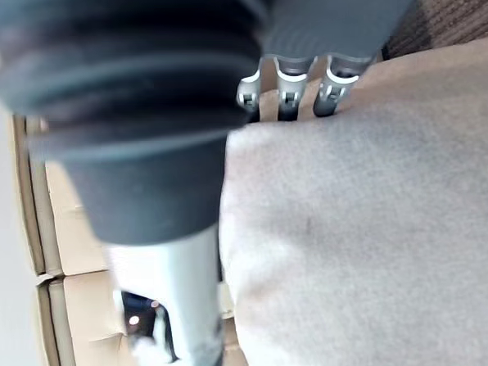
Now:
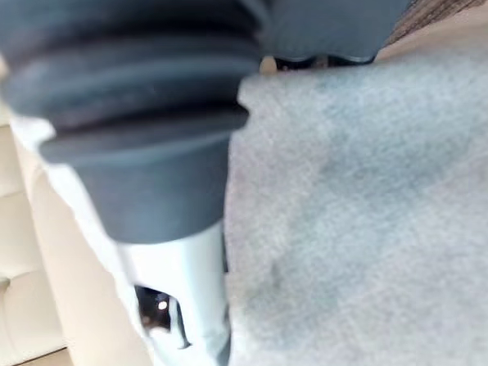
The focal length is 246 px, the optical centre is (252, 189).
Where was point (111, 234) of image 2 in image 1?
on the gripper
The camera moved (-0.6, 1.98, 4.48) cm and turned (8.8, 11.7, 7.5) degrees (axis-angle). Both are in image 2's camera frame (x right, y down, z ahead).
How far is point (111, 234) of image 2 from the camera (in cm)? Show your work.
Same point in image 1: it moves with the camera, so can't triangulate
Estimated depth ≈ 6.8 cm
